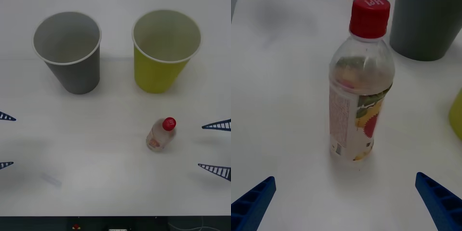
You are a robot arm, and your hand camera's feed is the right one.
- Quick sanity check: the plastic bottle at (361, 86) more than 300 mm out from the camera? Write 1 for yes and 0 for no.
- 0
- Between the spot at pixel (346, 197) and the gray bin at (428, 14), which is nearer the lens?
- Should be the spot at pixel (346, 197).
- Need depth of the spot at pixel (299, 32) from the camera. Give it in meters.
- 0.553 m.
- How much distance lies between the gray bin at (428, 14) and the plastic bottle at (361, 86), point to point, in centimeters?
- 34.5 cm
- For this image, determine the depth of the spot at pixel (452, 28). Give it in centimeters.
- Approximately 43.8 cm.
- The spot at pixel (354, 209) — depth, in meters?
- It's 0.241 m away.
